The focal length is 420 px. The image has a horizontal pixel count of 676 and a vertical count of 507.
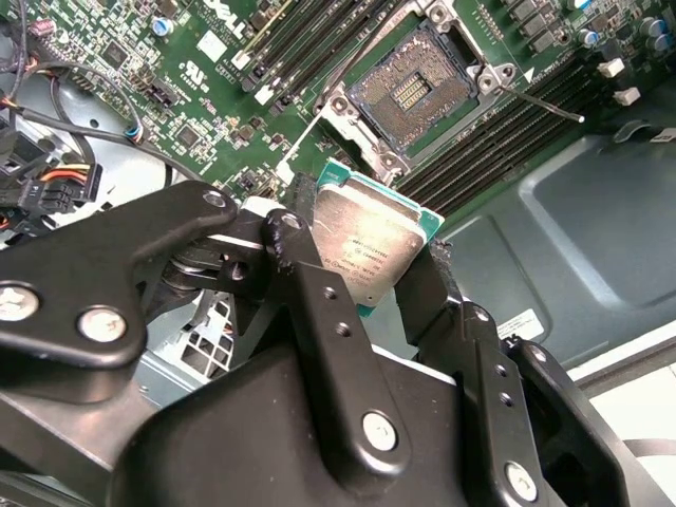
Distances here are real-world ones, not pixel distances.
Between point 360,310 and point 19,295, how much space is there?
117 mm

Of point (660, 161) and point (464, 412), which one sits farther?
point (660, 161)

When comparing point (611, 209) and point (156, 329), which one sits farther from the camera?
point (156, 329)

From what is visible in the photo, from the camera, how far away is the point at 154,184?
11.48 inches

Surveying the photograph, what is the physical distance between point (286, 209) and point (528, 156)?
7.81 inches

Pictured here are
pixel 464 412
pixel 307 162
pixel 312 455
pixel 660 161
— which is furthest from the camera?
pixel 307 162

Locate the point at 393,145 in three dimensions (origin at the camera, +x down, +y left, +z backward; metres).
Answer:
(-0.066, -0.035, -0.258)

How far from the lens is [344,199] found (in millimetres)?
136

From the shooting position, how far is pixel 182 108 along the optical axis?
25.5 cm

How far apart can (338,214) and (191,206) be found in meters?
0.053

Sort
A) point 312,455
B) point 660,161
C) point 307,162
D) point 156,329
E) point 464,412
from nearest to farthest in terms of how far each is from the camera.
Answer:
point 312,455, point 464,412, point 660,161, point 156,329, point 307,162

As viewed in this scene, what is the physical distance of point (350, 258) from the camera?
0.482 ft

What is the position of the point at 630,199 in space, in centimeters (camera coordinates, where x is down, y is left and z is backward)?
(-2.6, -14.6, -20.6)

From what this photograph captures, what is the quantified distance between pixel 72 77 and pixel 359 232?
21.8 cm

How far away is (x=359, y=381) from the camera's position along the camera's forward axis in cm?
7.2

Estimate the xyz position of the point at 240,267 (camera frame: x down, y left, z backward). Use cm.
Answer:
(0.4, 2.6, -11.3)

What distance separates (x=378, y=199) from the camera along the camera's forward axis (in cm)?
14.1

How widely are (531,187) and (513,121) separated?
0.043 meters

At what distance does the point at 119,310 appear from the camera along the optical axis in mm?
67

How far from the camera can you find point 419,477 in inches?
2.70

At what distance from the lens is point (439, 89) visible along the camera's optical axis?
240 millimetres

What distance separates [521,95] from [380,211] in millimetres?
147

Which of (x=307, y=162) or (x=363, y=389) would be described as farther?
(x=307, y=162)
